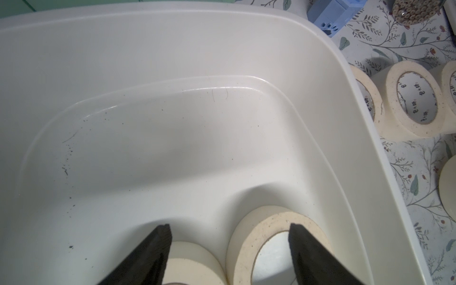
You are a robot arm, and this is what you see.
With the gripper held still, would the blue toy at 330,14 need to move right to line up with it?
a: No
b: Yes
a
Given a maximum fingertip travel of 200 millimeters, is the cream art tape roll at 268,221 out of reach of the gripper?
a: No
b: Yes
a
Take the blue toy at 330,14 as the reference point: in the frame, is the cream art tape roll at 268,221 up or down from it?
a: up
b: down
b
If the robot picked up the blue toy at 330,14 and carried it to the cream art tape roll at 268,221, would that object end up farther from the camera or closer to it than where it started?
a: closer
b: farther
a
